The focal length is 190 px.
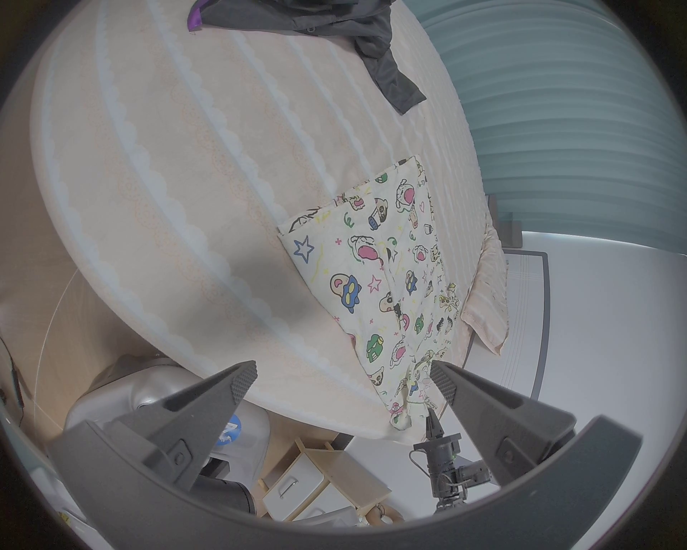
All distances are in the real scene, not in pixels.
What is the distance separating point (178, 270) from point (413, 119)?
0.501 metres

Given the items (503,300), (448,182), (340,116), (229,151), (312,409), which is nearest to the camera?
(229,151)

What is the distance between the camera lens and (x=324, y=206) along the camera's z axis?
0.208 metres

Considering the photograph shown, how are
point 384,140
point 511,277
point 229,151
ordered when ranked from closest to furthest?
point 229,151
point 384,140
point 511,277

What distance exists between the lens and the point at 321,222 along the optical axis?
192 millimetres

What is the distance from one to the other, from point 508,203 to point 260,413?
2075 millimetres

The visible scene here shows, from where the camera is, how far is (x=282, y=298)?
186mm

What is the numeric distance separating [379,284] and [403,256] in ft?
0.284

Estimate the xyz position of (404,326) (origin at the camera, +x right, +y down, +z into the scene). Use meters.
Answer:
(0.123, 0.103, 0.355)

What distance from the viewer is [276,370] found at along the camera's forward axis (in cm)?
18.8

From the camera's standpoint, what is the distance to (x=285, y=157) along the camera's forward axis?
16.9 cm

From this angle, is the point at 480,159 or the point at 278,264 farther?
the point at 480,159

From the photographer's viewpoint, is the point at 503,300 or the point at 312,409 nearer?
the point at 312,409

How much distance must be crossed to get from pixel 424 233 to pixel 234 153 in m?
0.364

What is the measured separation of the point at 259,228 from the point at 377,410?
407mm

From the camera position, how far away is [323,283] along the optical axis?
0.211 metres

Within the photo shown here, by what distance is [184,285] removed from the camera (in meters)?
0.124

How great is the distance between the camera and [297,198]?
0.185 meters

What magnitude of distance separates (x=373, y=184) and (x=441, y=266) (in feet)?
1.003

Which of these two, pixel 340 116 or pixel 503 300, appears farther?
pixel 503 300

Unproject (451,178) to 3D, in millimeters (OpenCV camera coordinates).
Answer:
(340, -305, 490)

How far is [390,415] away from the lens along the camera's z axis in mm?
385

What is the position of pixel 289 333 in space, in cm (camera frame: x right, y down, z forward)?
(-5.9, 6.4, 19.4)
